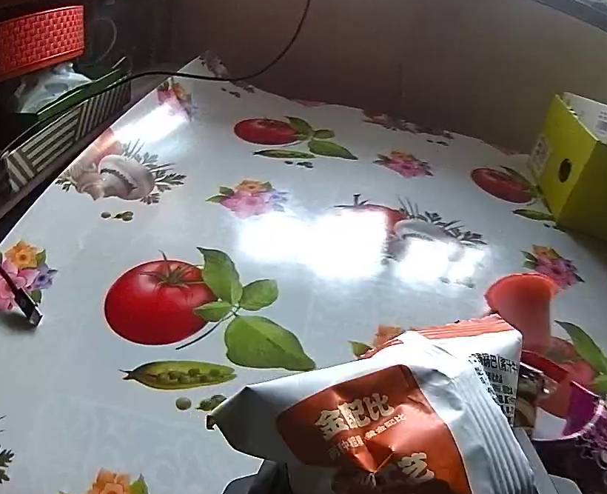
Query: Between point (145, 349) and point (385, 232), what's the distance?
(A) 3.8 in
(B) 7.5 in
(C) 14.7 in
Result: (B) 7.5 in
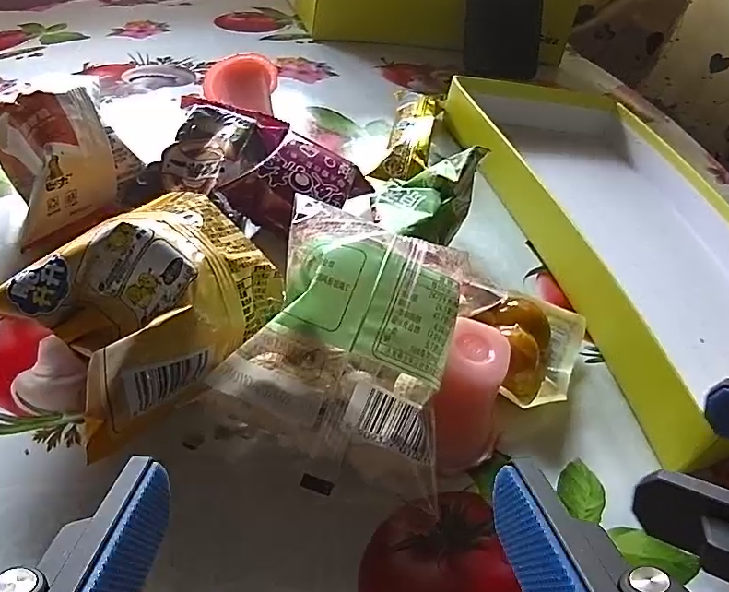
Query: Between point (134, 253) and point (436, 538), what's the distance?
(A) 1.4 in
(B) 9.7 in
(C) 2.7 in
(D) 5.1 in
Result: (D) 5.1 in
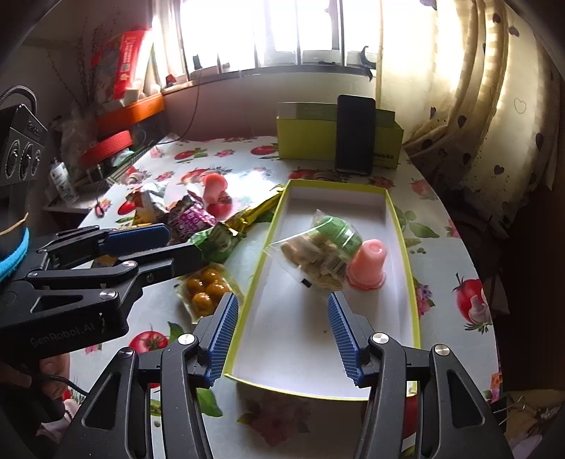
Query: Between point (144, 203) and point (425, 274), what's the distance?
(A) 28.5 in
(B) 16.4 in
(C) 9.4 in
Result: (B) 16.4 in
